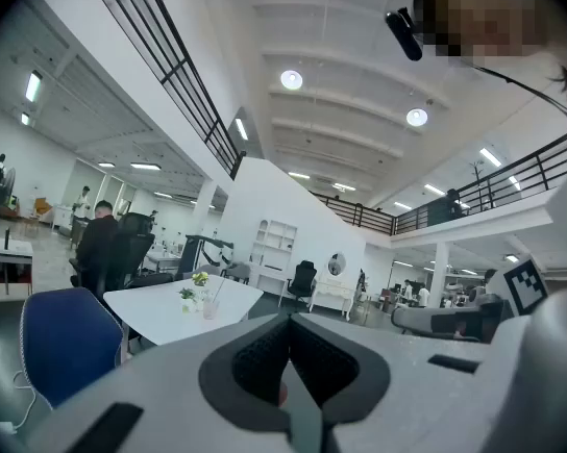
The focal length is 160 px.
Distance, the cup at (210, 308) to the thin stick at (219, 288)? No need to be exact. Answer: 2 feet.
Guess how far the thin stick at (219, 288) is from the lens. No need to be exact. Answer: 4 feet.
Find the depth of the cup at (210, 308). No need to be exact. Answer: 2 feet.
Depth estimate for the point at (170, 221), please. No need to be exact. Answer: 18 feet.
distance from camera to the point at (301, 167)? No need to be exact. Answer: 26 feet.
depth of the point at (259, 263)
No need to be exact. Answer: 12 feet.
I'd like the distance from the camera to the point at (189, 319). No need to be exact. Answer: 2 feet.
